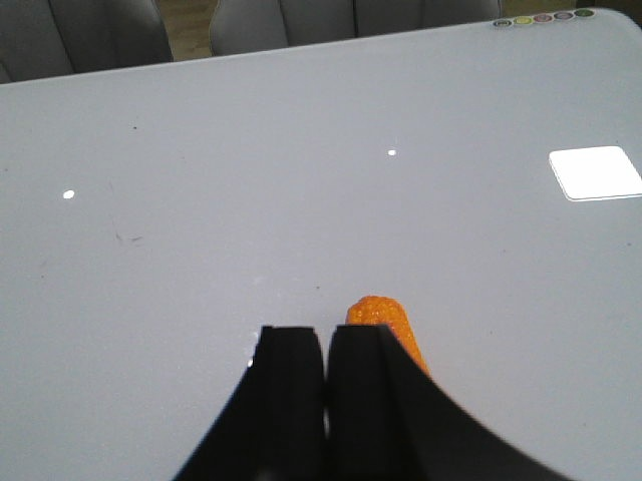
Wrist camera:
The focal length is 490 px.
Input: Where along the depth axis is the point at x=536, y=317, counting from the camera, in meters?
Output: Around 0.379 m.
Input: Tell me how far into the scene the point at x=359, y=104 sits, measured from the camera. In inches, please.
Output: Around 24.6 in.
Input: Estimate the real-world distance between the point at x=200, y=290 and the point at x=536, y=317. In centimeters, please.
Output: Around 27.8 cm.
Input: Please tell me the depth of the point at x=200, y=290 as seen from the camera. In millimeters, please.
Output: Around 441 mm.
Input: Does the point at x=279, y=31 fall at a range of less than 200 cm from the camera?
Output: Yes.
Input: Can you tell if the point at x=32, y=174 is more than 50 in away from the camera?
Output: No.
